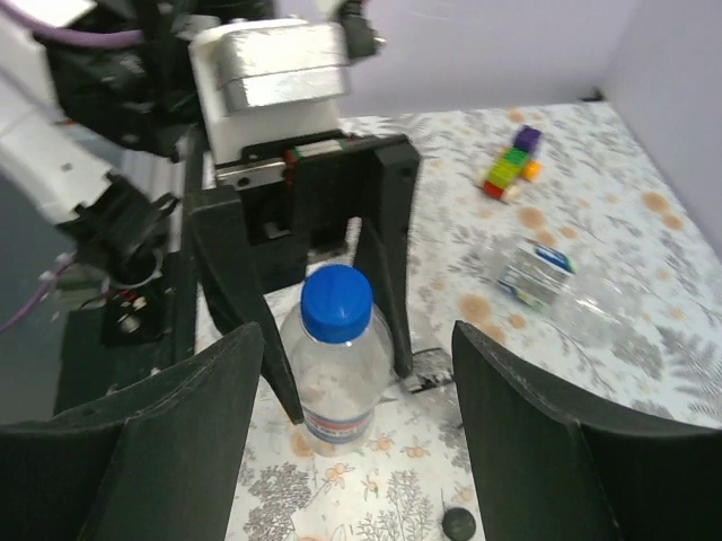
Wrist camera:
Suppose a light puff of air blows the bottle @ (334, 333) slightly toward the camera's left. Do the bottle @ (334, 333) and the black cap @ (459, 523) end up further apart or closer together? further apart
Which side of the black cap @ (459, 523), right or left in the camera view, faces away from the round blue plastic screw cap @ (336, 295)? right
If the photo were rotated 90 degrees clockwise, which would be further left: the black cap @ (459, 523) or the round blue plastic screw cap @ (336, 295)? the black cap
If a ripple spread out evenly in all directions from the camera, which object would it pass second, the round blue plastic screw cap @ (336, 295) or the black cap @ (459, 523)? the black cap
